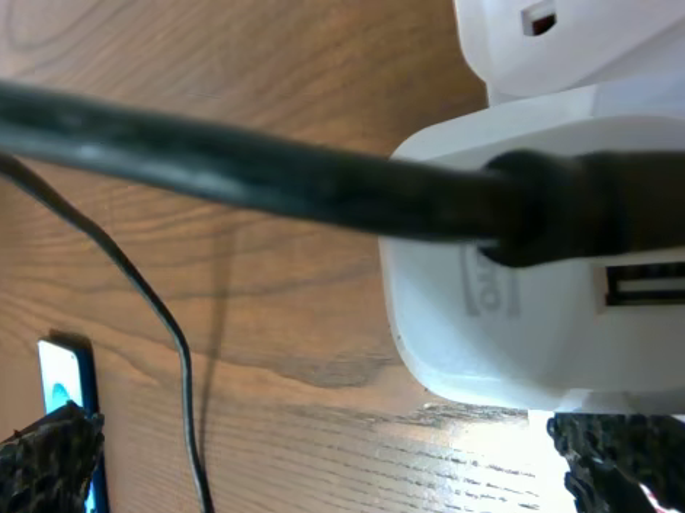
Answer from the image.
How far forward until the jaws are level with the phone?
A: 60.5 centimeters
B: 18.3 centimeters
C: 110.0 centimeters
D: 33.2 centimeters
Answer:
B
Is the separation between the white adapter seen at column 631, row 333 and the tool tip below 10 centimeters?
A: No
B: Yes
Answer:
B
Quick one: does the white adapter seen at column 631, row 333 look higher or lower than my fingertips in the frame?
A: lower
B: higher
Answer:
B
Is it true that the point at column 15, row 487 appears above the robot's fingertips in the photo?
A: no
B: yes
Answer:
A
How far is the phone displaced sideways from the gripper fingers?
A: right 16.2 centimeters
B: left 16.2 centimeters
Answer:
B
